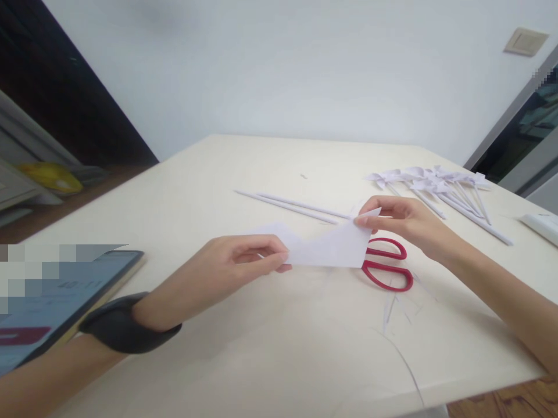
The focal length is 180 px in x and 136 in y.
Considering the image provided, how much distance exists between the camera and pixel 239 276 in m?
0.156

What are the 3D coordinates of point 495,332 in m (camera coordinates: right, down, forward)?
(0.224, 0.179, 0.133)

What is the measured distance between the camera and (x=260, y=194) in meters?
0.428

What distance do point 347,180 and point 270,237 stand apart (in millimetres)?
352

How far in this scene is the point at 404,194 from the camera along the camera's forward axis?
39.2cm

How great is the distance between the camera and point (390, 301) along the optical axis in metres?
0.190

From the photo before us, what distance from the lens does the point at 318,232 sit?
303 mm

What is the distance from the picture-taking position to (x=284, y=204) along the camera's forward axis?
0.384 metres

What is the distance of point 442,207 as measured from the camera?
32.5 centimetres

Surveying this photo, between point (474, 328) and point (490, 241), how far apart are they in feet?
0.699

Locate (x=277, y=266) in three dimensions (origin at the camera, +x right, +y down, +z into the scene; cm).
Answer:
(-0.1, 6.6, 17.0)

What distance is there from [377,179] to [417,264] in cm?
31.4

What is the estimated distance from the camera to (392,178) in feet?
1.447

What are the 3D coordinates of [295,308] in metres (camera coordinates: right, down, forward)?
(0.018, 0.148, 0.210)

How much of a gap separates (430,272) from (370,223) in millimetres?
158

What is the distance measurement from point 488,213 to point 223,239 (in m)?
0.517

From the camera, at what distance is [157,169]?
0.584 meters
